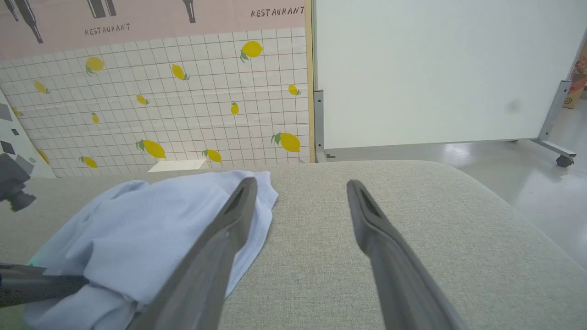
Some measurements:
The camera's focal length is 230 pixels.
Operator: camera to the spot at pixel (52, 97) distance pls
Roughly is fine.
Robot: 87 cm, roughly.
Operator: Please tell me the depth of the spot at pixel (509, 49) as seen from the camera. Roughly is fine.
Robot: The depth is 93 cm.
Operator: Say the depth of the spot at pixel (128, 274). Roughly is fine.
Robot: The depth is 18 cm.
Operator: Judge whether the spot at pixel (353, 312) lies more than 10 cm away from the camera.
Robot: yes
